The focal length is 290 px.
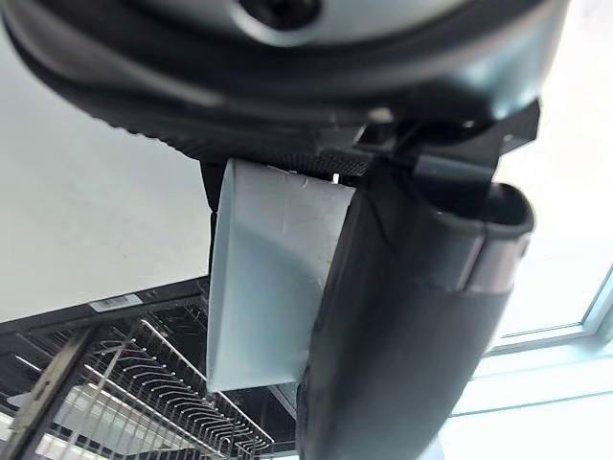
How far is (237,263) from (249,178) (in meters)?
0.023

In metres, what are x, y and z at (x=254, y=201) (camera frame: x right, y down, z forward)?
(-0.018, -0.011, 0.079)

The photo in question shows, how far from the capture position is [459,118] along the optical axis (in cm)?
5.2

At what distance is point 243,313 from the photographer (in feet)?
0.259

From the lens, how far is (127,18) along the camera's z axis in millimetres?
40

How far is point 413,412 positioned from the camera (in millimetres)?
64

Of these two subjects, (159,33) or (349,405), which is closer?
(159,33)

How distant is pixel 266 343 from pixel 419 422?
4.3 cm

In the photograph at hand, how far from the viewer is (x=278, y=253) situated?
0.262 feet

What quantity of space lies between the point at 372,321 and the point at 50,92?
0.214 m

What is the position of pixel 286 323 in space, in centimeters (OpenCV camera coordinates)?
(-0.9, 2.3, 8.1)

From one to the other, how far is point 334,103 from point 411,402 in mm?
62

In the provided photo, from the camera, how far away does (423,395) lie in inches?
2.43

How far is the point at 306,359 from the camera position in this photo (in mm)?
84

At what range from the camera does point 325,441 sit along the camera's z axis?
7.4cm

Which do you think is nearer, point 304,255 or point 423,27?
point 423,27

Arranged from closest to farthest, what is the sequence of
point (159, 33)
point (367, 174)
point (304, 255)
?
point (159, 33) < point (367, 174) < point (304, 255)

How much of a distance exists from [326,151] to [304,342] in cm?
5.3

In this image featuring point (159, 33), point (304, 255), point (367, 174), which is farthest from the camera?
point (304, 255)

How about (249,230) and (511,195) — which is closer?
(511,195)

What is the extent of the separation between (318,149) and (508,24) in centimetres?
3.5

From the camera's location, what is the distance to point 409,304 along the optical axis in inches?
2.08

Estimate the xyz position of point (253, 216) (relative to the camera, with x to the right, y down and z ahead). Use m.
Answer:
(-0.018, -0.007, 0.079)
